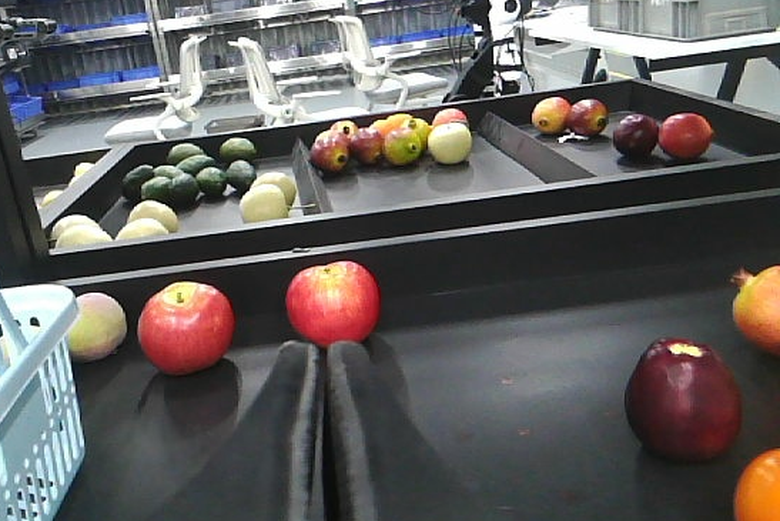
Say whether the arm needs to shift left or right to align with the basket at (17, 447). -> left
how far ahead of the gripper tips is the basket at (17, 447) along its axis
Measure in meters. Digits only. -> 0.296
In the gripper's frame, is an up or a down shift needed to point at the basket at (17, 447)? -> down
